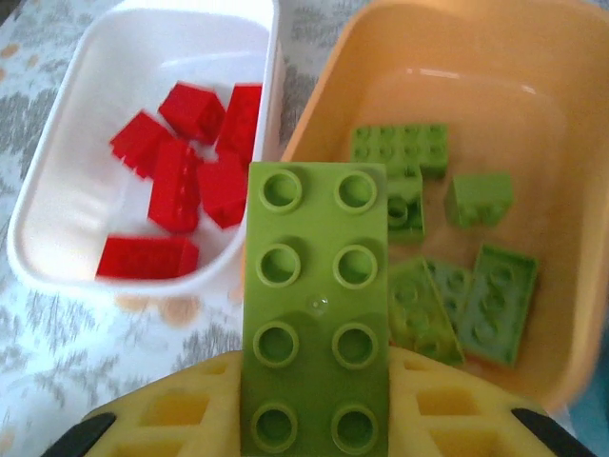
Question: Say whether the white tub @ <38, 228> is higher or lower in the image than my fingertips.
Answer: higher

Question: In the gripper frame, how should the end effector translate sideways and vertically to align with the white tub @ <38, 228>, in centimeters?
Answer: 17.8 cm to the left; 3.1 cm down

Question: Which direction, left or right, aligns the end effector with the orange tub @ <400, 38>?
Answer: right

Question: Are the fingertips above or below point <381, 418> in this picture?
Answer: above

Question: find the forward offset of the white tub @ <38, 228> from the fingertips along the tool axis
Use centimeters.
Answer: 15.2 cm

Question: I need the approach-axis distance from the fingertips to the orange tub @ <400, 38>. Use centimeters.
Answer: 22.6 cm

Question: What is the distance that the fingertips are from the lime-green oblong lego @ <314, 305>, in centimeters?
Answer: 2.2 cm

